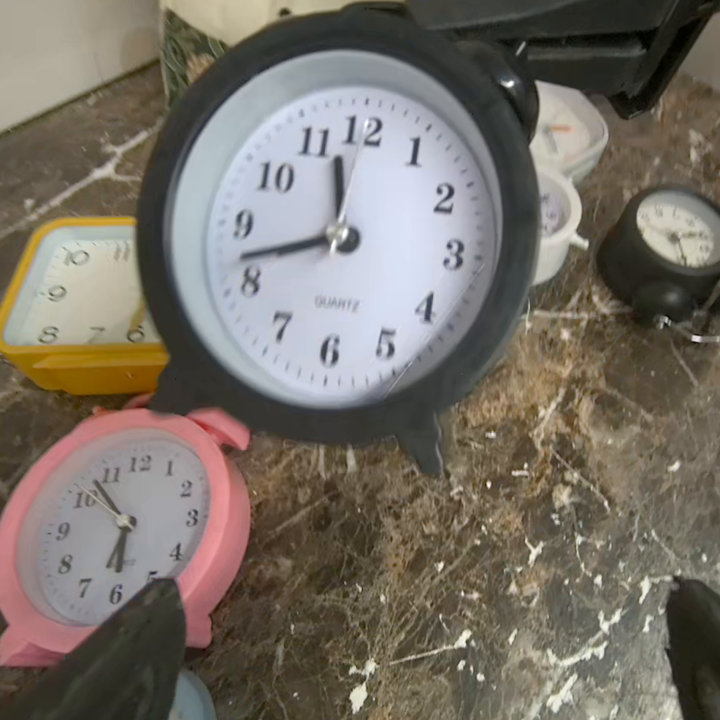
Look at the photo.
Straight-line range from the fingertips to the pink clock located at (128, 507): 217 mm.
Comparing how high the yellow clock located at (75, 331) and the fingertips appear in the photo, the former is higher.
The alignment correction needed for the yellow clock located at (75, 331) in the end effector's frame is 210 mm to the left and 47 mm down.
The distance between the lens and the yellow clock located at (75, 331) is 294 mm.
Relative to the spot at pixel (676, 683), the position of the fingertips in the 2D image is higher.
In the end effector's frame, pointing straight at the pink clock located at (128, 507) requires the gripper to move down.
